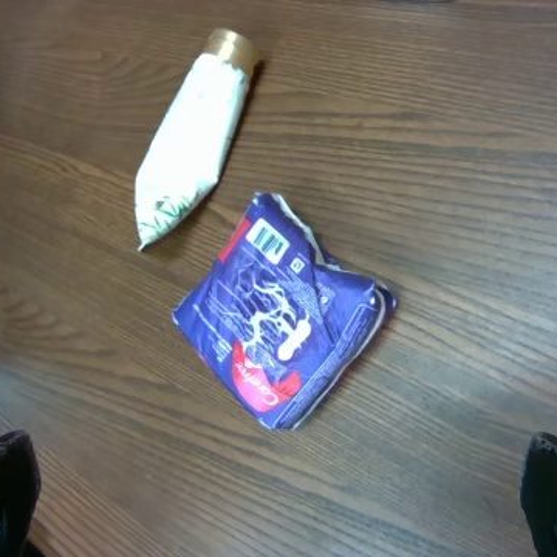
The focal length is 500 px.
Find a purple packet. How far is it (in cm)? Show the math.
Pixel: (283, 316)
Opposite edges: (215, 261), (342, 371)
Apparent span = sqrt((342 - 215)^2 + (371 - 261)^2) = 168 px
Real span: about 12.3 cm
Distance from the camera = focal length * real span / apparent span = 500 * 12.3 / 168 = 36.6 cm
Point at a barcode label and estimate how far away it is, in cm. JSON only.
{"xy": [262, 237], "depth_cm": 36.1}
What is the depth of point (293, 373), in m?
0.337
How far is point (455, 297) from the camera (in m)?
0.356
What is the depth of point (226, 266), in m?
0.370
